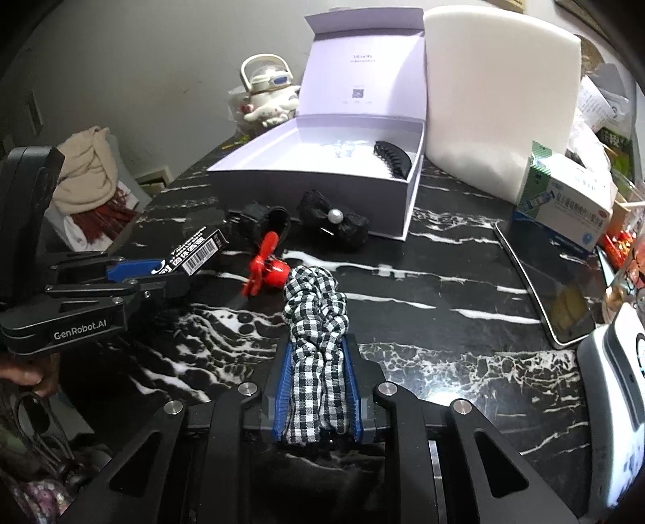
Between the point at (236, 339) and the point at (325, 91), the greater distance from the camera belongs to the point at (325, 91).
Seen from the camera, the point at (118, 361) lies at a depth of 16cm.
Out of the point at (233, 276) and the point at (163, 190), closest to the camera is the point at (233, 276).
